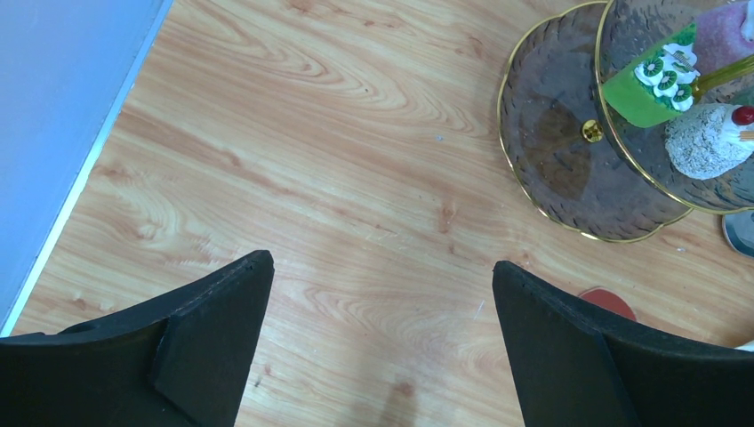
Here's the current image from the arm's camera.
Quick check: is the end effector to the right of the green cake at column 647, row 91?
no
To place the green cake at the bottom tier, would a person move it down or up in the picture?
down
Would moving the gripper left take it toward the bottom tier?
no
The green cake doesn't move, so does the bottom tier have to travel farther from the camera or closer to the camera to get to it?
closer
